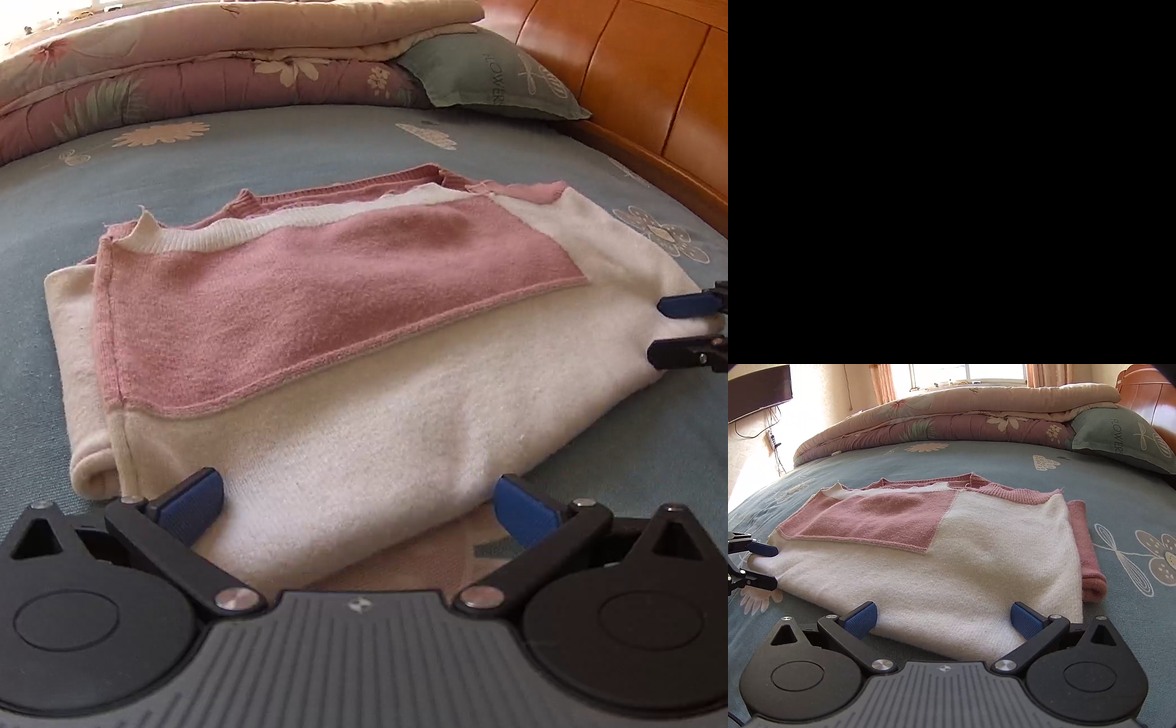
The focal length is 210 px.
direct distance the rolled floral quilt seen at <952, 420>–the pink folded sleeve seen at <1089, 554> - 74.0 cm
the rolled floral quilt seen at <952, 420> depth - 67.6 cm
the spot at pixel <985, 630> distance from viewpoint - 13.3 cm
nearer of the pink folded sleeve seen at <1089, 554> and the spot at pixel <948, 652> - The spot at pixel <948, 652>
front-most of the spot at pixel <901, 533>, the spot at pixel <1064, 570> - The spot at pixel <1064, 570>
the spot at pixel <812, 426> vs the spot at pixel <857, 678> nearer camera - The spot at pixel <857, 678>
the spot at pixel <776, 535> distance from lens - 27.0 cm
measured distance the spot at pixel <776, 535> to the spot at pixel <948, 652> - 33.8 cm
